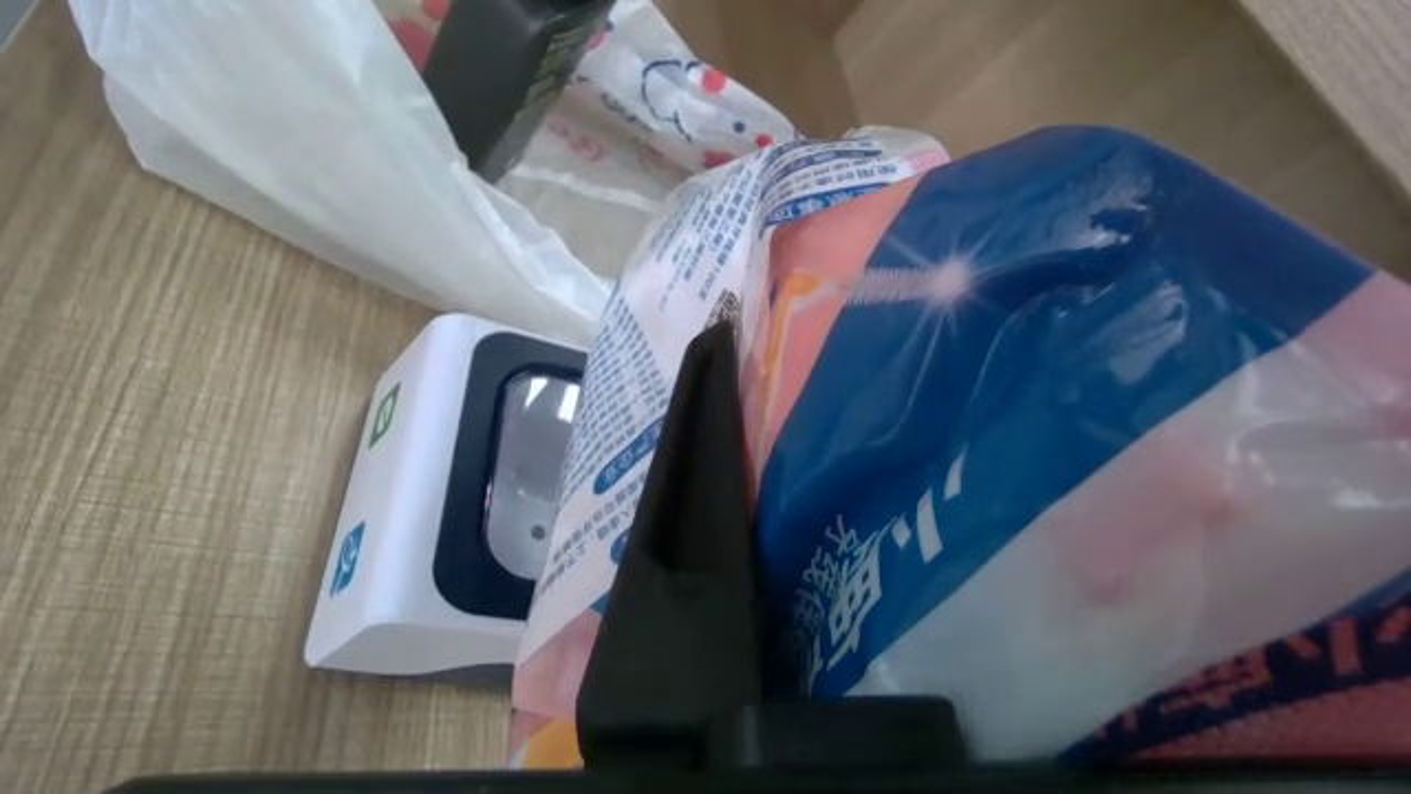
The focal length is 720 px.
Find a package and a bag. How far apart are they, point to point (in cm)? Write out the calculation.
Package: pixel (1074, 367), depth: about 5.4 cm
Bag: pixel (272, 102), depth: about 21.0 cm
Difference across the image: about 17.6 cm
Depth difference = 21.0 - 5.4 = 15.6 cm
Distance = sqrt(difference across the image^2 + depth difference^2) = sqrt(17.6^2 + 15.6^2) = 23.5 cm
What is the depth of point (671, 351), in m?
0.131
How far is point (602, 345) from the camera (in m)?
0.154
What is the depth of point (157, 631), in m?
0.175
